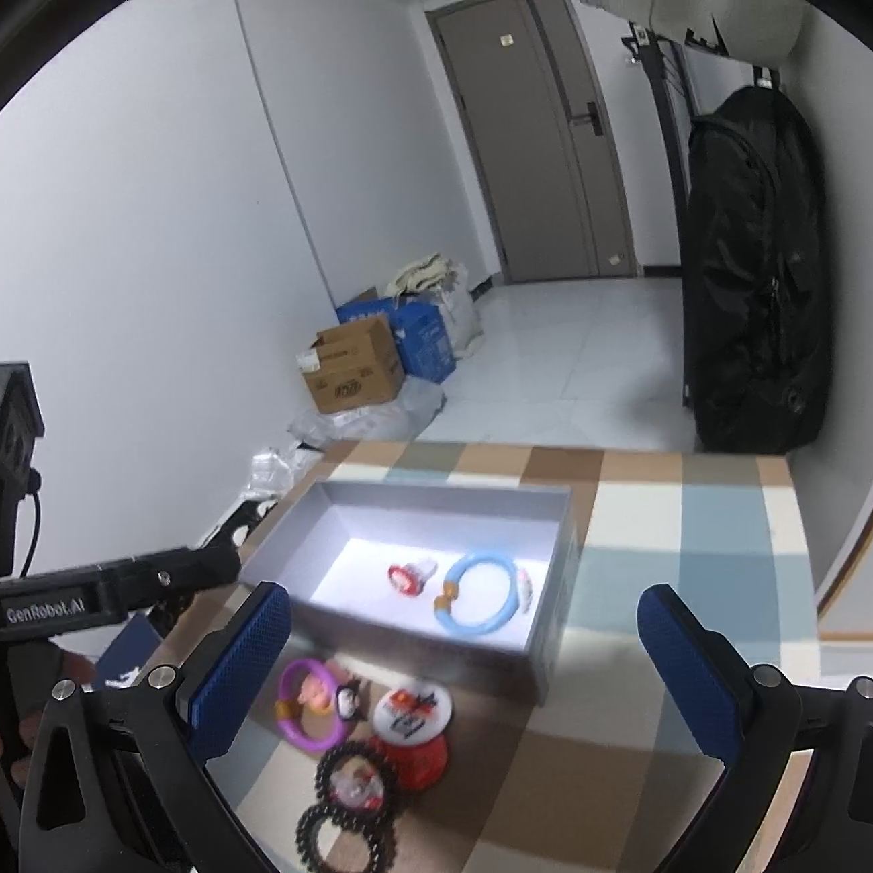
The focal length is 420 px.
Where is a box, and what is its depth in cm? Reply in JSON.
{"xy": [352, 364], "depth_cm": 112.1}
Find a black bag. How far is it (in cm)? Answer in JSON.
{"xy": [755, 270], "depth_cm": 28.4}
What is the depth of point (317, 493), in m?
0.282
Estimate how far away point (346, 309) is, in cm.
131.9
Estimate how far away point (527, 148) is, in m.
1.804
